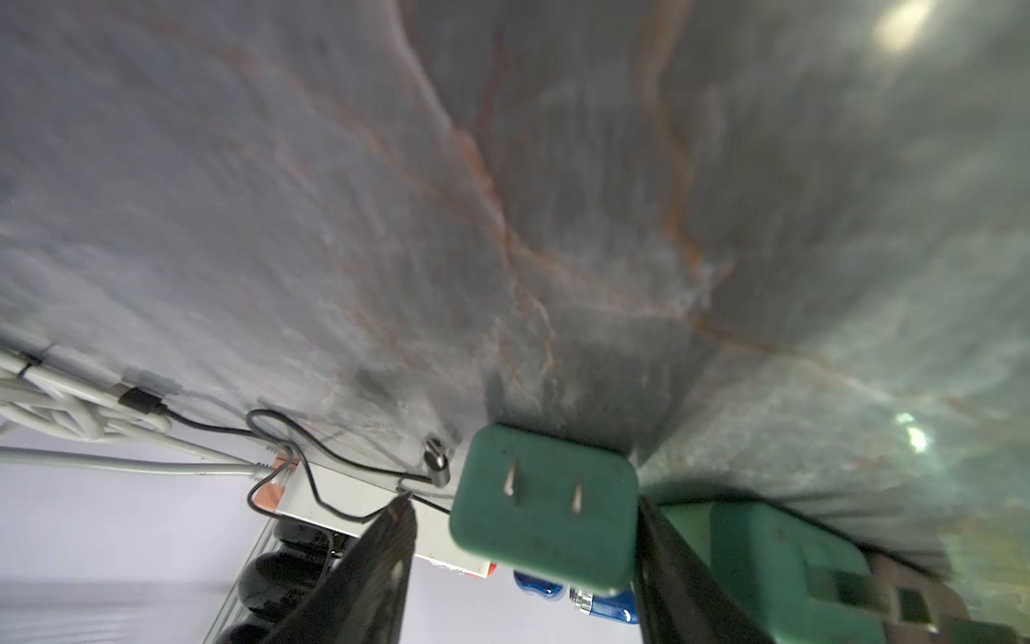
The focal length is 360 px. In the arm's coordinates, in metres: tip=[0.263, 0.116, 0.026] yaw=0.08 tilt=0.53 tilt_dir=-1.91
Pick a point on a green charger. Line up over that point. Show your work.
Green charger: pixel (549, 495)
Spot straight below the gripper: (534, 445)
Error right in the picture ≈ 0.006 m
Error up in the picture ≈ 0.018 m (measured parallel to the ground, though from here the point appears below the landing spot)
Picture right, in the arm's axes = (cos(yaw), sin(yaw)) = (cos(0.08), sin(0.08)) = (0.997, 0.080)
Picture up, in the arm's axes = (-sin(yaw), cos(yaw)) = (-0.080, 0.997)
Move = error right × picture right + error up × picture up = 0.006 × (0.997, 0.080) + 0.018 × (-0.080, 0.997) = (0.005, 0.018) m
Goal = tip + move = (0.263, 0.116) + (0.005, 0.018) = (0.268, 0.134) m
Length of the move = √(0.005² + 0.018²) = 0.019 m
Lined up before moving (within 0.02 m)? 0.019 < 0.02, so yes
